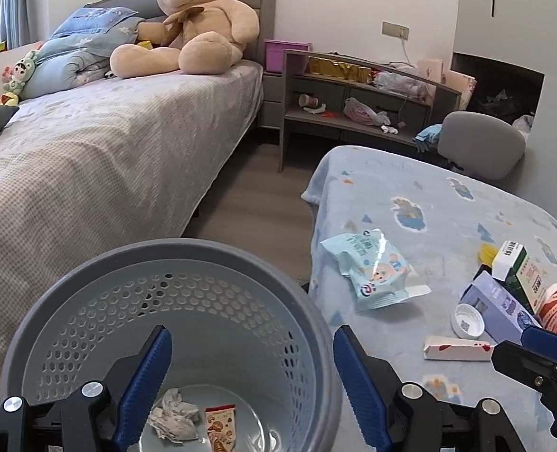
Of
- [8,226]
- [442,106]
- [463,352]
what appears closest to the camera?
[463,352]

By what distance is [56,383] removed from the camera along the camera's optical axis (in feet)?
0.597

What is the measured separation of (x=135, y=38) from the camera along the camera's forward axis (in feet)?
4.095

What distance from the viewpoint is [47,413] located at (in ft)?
0.173

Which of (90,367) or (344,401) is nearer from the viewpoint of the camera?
(344,401)

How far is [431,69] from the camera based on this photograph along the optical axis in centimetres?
129.8

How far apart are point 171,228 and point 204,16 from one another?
1184 mm

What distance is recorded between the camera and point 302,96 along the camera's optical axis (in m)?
1.410

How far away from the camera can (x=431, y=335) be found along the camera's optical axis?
233 mm

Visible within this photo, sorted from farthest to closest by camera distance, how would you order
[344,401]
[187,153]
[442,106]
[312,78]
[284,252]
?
[312,78] → [442,106] → [284,252] → [187,153] → [344,401]

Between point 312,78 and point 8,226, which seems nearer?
point 8,226

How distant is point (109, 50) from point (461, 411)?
5.707 feet

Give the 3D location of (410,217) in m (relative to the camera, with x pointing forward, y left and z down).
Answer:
(0.391, -0.190, -0.017)

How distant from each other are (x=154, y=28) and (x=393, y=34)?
1.410m

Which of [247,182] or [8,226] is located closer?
[8,226]

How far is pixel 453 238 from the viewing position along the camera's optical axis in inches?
14.39

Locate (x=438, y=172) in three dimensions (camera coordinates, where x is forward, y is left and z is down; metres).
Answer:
(0.559, -0.344, -0.123)

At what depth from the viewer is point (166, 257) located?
10.41 inches

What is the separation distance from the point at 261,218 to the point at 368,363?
1.025m

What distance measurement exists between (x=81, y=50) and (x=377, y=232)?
1639 mm

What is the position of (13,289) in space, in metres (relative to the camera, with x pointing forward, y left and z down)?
(0.270, 0.361, 0.072)

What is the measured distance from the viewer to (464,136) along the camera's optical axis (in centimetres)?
79.9

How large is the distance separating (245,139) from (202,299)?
1.556 meters
